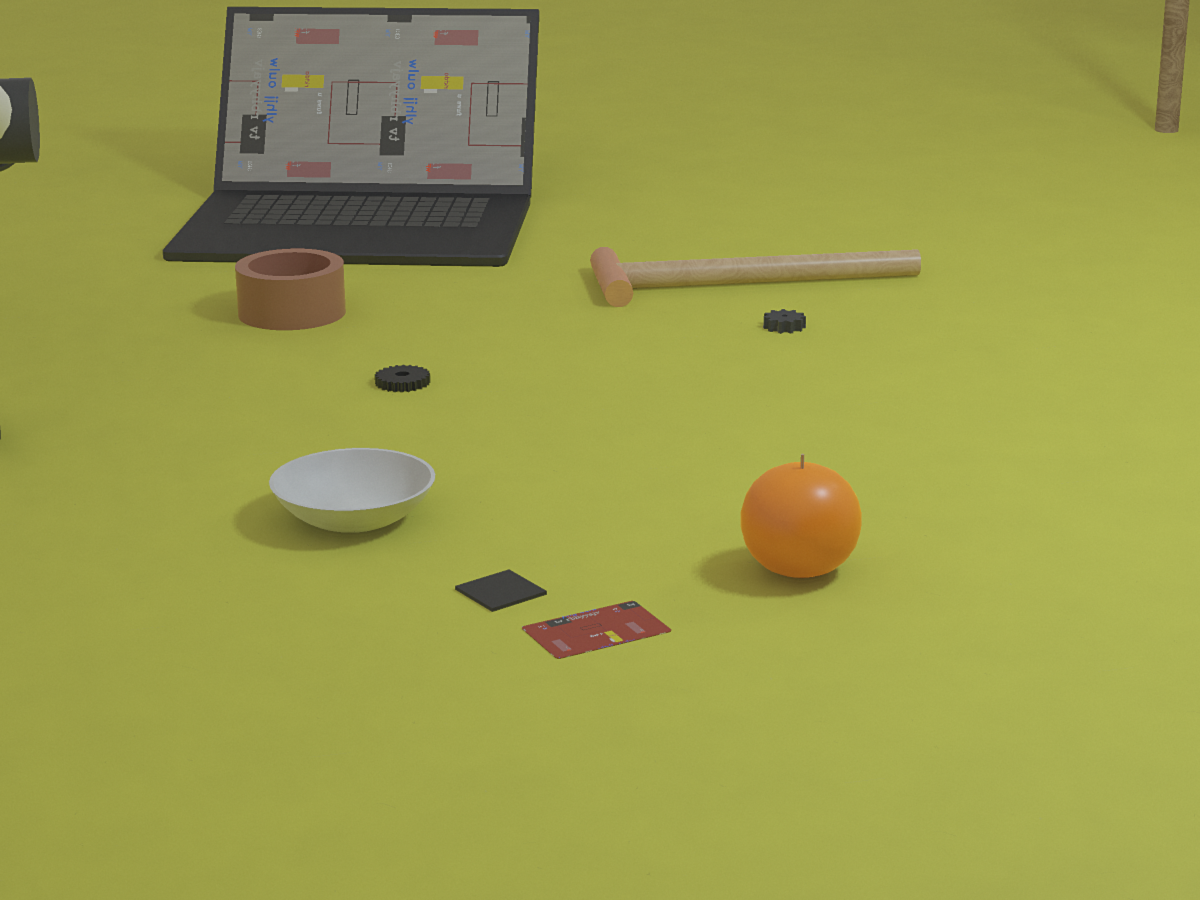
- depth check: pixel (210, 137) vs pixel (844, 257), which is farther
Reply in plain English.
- That's pixel (210, 137).
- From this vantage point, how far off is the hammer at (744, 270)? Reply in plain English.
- Depth: 7.3 feet.
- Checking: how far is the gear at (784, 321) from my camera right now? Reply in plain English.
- The depth is 6.9 feet.
